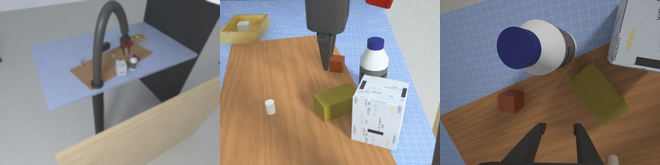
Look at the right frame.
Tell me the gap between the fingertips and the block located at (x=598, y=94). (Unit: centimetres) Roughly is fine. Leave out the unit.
6

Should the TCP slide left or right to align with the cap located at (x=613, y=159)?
right

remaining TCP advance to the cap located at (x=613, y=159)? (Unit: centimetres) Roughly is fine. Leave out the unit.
5

